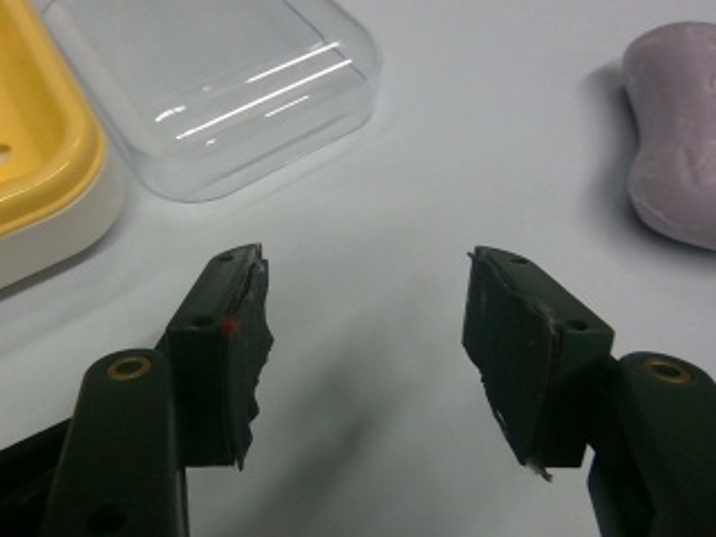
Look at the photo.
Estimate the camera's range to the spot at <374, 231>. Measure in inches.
roughly 6.2 in
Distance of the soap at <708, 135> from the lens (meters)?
roughly 0.150 m
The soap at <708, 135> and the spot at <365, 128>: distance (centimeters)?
roughly 10.5 cm
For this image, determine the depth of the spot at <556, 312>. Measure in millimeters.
roughly 77 mm
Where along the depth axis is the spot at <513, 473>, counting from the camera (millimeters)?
roughly 126 mm
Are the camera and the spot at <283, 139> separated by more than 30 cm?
no
